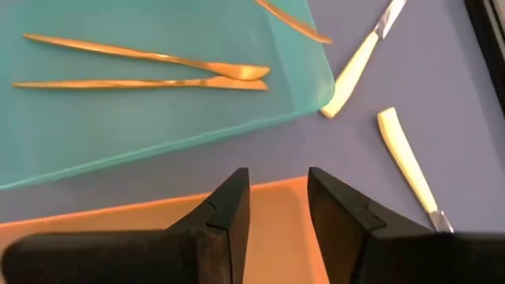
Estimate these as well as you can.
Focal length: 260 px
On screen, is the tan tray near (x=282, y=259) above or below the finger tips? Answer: Below
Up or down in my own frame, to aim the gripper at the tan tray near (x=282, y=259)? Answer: down
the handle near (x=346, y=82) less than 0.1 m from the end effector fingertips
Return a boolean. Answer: False
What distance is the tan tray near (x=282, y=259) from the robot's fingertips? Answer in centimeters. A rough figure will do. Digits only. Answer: 15
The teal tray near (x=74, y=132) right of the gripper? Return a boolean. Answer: False
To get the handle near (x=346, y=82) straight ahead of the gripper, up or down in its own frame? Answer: up
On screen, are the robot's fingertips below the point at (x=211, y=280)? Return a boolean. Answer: False
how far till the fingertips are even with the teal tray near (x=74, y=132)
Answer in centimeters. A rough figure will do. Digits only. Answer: 11
